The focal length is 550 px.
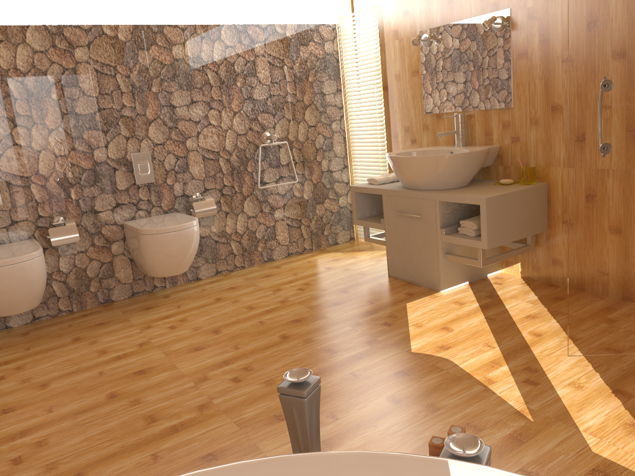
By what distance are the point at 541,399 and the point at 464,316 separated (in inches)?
32.8

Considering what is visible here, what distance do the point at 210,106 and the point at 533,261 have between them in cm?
230

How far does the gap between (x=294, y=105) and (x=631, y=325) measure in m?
2.74

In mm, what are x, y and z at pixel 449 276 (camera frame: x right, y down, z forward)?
(756, 218, 3141)

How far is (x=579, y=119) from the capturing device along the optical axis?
6.49ft

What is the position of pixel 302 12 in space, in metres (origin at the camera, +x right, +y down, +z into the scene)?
(-0.11, -1.65, 4.02)

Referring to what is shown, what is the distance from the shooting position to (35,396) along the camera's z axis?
237 centimetres

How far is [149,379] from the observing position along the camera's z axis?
243 centimetres

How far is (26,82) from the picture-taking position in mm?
3132

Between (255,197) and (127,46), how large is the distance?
1299 mm

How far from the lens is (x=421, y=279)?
10.7 ft

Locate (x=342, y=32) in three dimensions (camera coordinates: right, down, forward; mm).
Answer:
(193, -1582, 4233)

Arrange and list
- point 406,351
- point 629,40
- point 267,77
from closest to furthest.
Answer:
point 629,40
point 406,351
point 267,77

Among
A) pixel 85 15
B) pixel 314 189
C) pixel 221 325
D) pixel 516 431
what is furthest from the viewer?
pixel 314 189

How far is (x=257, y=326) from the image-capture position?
2.91 metres

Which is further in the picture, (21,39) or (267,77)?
(267,77)

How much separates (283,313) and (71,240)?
4.37 feet

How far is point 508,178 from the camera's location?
10.5 ft

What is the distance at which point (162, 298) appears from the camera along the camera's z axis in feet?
11.7

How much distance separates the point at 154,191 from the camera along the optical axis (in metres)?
3.61

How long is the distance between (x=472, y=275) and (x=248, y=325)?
1342 millimetres

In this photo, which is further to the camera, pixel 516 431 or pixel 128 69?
pixel 128 69

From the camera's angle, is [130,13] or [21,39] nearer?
[21,39]
